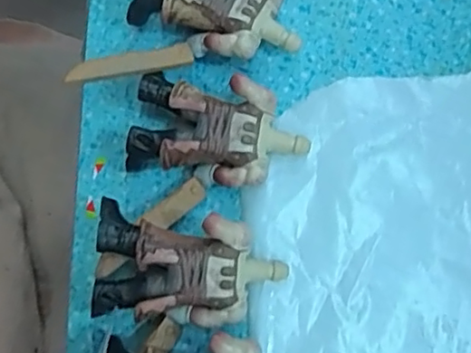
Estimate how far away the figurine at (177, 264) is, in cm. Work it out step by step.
Edge pixels: (97, 250), (288, 266)
Real span ~ 6.1 cm
Span in pixels = sqrt((288 - 97)**2 + (266 - 250)**2) = 192 px
Focal length ~ 600 px
Depth = focal length * real span / span in pixels = 600 * 6.1 / 192 = 19.1 cm
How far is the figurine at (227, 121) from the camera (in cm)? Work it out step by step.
Edge pixels: (126, 148), (310, 141)
Real span ~ 6.4 cm
Span in pixels = sqrt((310 - 126)**2 + (148 - 141)**2) = 184 px
Depth = focal length * real span / span in pixels = 600 * 6.4 / 184 = 20.9 cm
